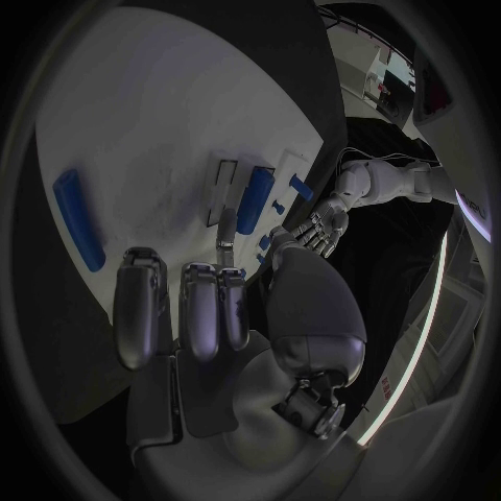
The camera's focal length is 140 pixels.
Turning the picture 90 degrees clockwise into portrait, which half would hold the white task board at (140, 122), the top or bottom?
top
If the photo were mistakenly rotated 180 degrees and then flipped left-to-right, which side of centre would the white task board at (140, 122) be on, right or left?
left
